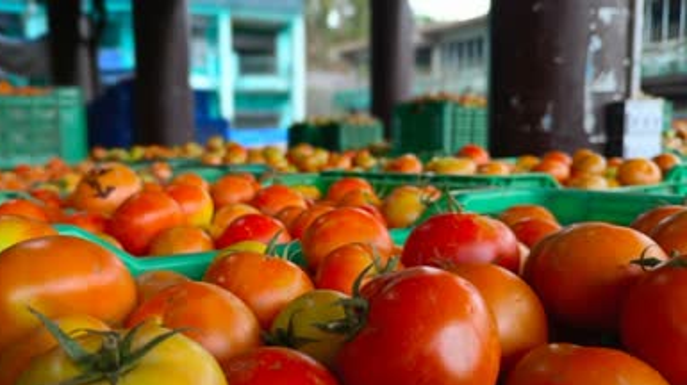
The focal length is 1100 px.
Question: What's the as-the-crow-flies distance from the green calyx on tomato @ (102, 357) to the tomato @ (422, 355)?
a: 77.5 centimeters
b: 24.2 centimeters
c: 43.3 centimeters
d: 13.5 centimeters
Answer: d

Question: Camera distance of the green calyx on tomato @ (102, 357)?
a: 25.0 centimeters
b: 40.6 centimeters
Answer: b

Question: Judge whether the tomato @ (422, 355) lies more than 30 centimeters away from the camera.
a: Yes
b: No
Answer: a

